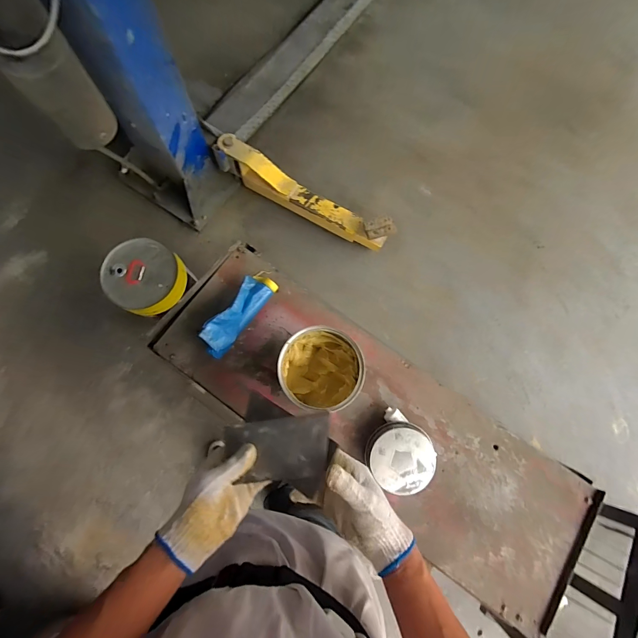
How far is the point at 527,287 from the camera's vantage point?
58.59 inches

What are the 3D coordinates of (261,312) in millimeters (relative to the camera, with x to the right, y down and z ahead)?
(-132, -15, 737)

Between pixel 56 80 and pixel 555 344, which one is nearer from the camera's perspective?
pixel 56 80

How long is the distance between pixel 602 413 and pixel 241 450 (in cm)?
161.2

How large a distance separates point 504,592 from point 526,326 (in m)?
1.127

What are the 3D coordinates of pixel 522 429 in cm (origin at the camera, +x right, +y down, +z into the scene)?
(85.8, 46.8, 134.7)

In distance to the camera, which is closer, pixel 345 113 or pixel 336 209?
pixel 336 209

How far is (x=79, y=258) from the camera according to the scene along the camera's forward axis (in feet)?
5.084

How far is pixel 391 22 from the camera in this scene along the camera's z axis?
6.050 ft

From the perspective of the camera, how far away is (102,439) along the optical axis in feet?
4.159

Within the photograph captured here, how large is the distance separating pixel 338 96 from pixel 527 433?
188.6 cm

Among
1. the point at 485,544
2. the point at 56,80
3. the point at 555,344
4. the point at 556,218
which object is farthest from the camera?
the point at 556,218

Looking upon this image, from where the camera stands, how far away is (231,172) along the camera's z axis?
1504mm

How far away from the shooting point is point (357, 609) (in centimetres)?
39.1

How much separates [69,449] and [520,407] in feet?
6.018

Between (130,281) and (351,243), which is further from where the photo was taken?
(351,243)

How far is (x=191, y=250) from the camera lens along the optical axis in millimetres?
1536

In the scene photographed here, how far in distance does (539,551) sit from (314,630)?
574mm

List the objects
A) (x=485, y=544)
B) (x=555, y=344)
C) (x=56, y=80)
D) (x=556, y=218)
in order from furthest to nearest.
(x=556, y=218)
(x=555, y=344)
(x=56, y=80)
(x=485, y=544)

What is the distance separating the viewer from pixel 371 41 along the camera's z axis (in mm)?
1797

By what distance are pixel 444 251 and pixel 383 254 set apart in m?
0.303

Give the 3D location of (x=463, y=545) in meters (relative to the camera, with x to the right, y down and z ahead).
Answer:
(0.288, 0.453, 0.637)

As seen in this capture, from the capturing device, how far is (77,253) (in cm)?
154.5
